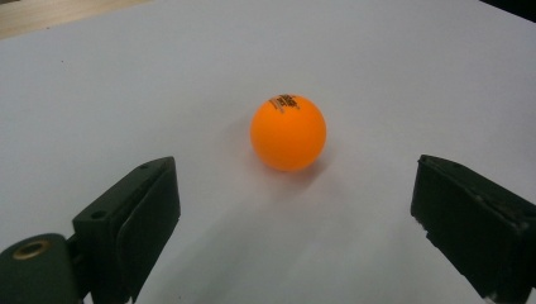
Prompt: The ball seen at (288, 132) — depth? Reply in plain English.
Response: Estimated at 13.0 centimeters.

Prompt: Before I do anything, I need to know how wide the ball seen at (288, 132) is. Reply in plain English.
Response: Somewhere near 3.8 centimeters.

